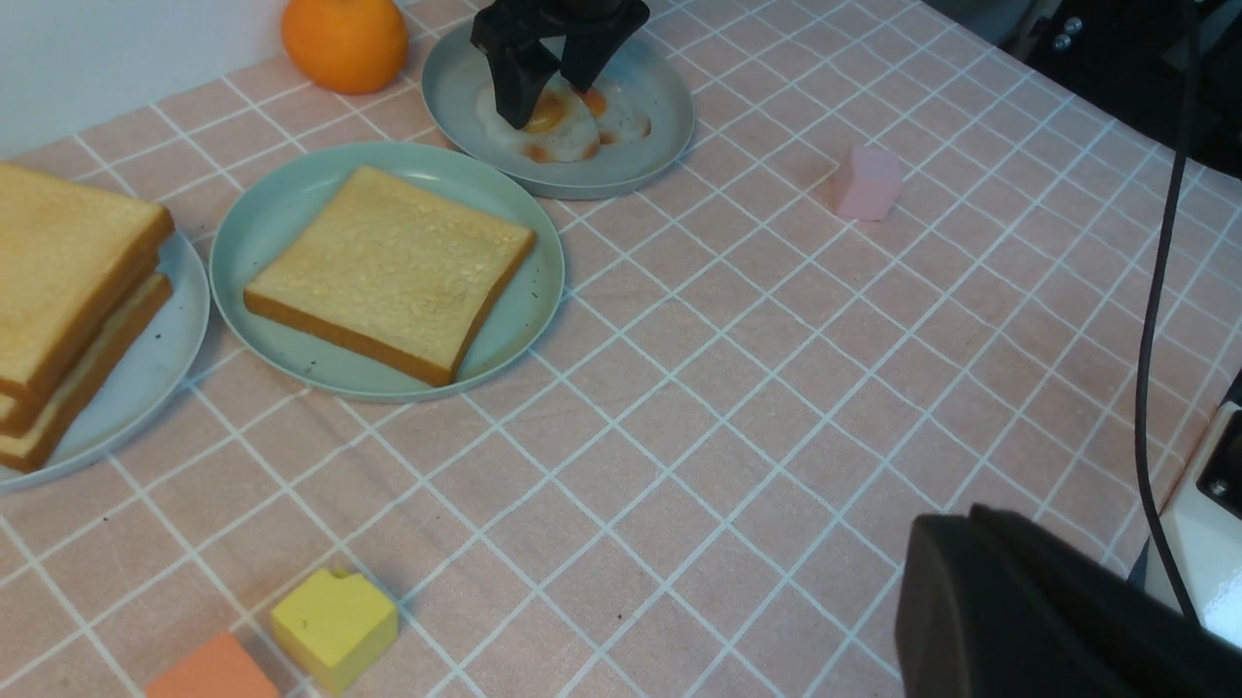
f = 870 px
Prompt: If you rotated this photo by 180 degrees, would the pink cube at 868,173 be the lower of the two, compared with the orange at 343,35?
Response: No.

Prompt: If the orange at 343,35 slid sideways at a constant speed, which way, left or right, would get it out of the photo later?
Response: Right.

Prompt: Which way should the camera turn, left or right, for the pink cube at 868,173 to still be visible after whatever is at the centre of the current view has left the frame?
Response: Right.

Prompt: Looking at this photo, which side of the pink cube at 868,173 holds the orange at 343,35, right or left?
Response: Left.

